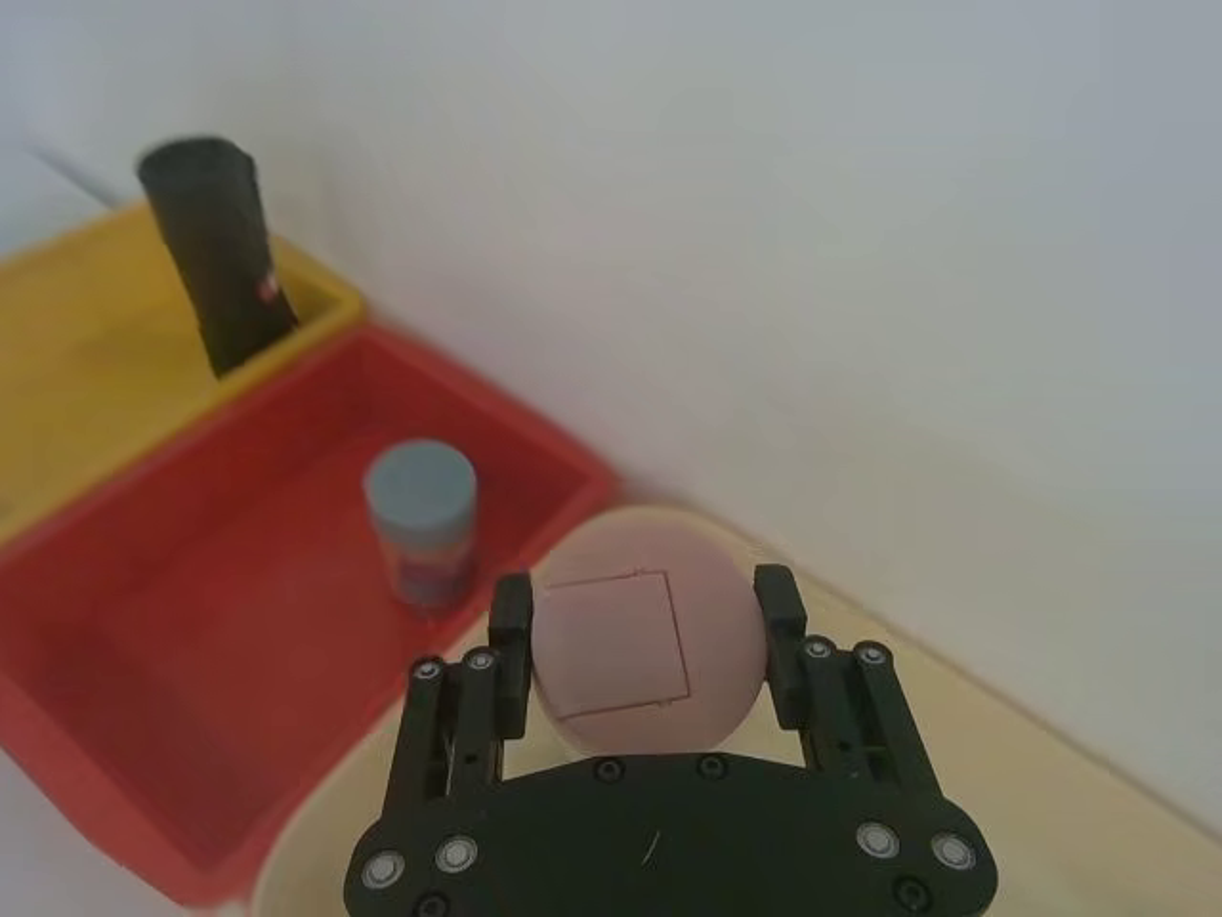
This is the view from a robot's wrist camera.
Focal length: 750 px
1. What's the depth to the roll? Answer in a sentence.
Relative to the camera, the roll sits at a depth of 36.5 centimetres.
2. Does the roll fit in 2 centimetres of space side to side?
no
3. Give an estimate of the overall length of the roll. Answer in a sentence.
Taking its longest dimension, the roll measures about 10.9 centimetres.
